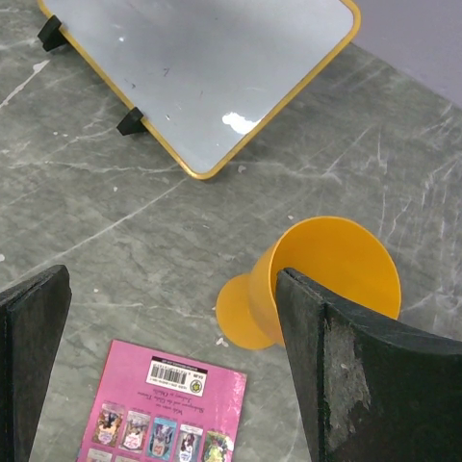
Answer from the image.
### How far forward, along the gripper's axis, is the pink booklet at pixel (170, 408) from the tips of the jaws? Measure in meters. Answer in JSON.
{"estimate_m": 0.007}

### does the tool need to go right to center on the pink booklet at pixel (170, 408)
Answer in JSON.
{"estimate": false}

